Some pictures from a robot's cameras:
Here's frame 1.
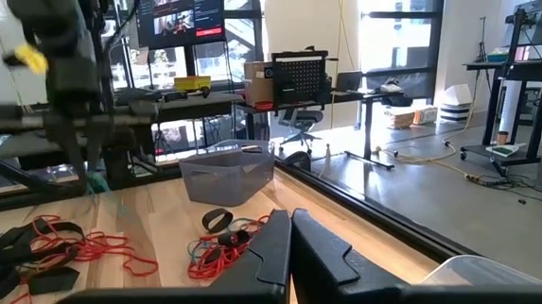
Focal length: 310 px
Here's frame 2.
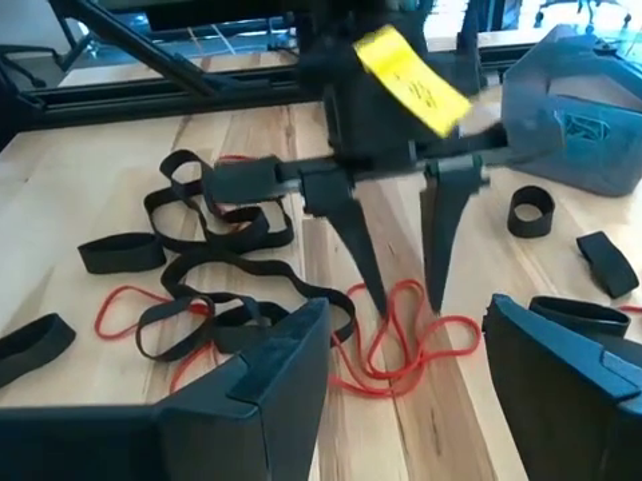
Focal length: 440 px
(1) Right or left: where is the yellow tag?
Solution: right
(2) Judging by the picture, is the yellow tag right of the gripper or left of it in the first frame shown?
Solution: left
